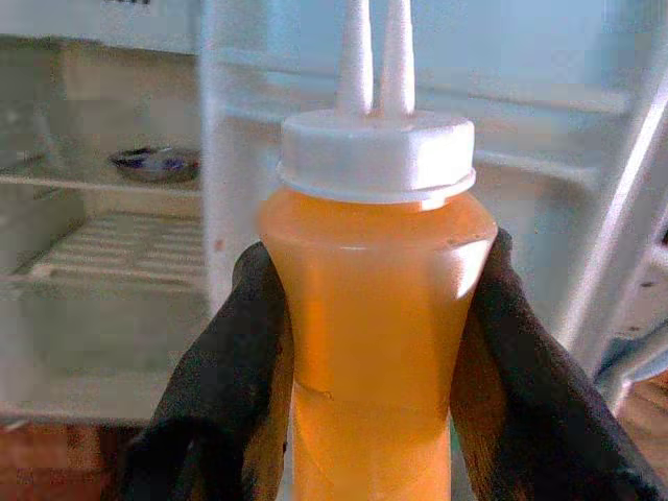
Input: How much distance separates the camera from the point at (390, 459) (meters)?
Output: Estimated at 0.085 m.
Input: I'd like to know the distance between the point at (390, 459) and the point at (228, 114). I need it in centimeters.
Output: The distance is about 34.5 cm.
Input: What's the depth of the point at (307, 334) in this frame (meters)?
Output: Depth: 0.075 m.
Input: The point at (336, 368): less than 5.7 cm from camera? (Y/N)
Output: N
